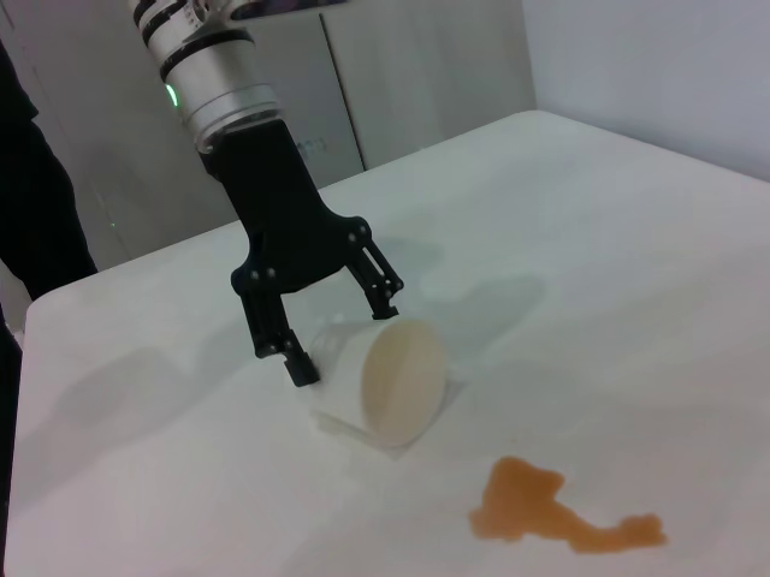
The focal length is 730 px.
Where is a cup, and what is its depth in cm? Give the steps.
Position in the image: (394, 390)
Endpoints: (375, 442), (379, 321)
Size in pixels = √((379 - 375)² + (442 - 321)²) = 121 px
Actual size ≈ 7.3 cm
Distance from the camera = focal length · actual size / size in pixels = 730 · 7.3 / 121 = 44.0 cm
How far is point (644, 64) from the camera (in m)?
0.690
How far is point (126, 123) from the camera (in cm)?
157.1
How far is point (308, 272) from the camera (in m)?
0.412
